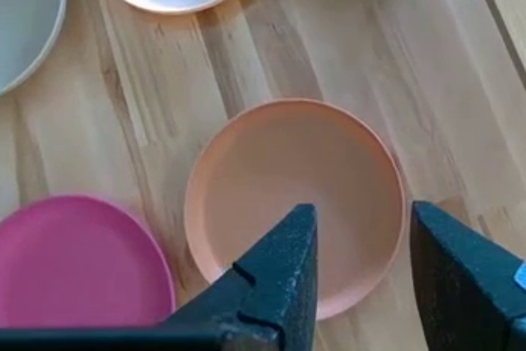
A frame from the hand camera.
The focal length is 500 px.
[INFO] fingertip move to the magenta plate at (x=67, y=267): left: 0.236 m, down: 0.207 m and forward: 0.277 m
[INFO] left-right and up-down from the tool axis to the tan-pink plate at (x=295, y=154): left: 0.031 m and down: 0.111 m
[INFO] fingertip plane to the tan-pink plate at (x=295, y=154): 0.310 m
